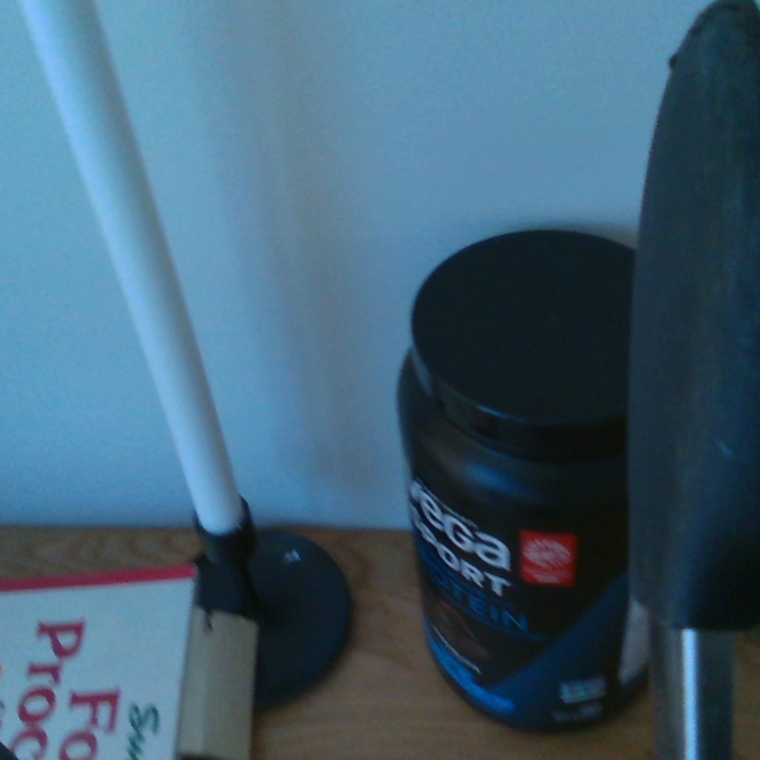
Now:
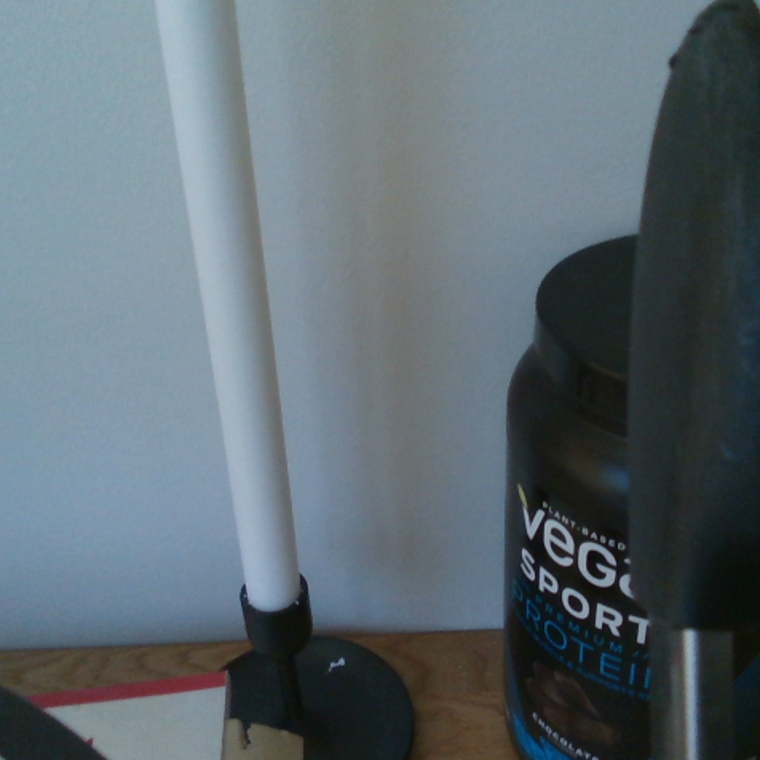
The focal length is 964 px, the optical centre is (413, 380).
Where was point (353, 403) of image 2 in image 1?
[292, 354]
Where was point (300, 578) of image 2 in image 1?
[243, 504]
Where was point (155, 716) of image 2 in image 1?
[134, 600]
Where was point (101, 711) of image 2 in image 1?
[92, 595]
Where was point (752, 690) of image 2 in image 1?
[593, 629]
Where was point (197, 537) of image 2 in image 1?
[169, 451]
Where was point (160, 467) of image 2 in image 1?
[131, 397]
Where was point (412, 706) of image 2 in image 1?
[349, 598]
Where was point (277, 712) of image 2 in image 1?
[235, 601]
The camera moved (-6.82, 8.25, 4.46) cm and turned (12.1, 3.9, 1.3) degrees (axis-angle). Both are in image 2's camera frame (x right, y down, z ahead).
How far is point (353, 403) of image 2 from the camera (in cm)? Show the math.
Same point in image 1: (292, 354)
Lens distortion: small
With the camera's turn undone = (292, 354) rotated by (-12.1, -3.9, -1.3) degrees = (224, 564)
Parallax in y = 564 − 403 = 161 px
Pixels from centre = 564 − 380 = 184 px
Depth = (focal length × move down − pixels from centre × move ahead) ÷ parallax = (964 × 8.25 − 184 × 4.46) ÷ 161 = (7953 − 820.64) ÷ 161 = 7132.36 ÷ 161 = 44.3 cm
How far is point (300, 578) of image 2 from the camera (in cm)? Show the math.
Same point in image 1: (243, 504)
Lens distortion: small
With the camera's turn undone = (243, 504) rotated by (-12.1, -3.9, -1.3) degrees = (169, 729)
Parallax in y = 729 − 578 = 151 px
Pixels from centre = 729 − 380 = 349 px
Depth = (focal length × move down − pixels from centre × move ahead) ÷ parallax = (964 × 8.25 − 349 × 4.46) ÷ 151 = (7953 − 1556.54) ÷ 151 = 6396.46 ÷ 151 = 42.4 cm
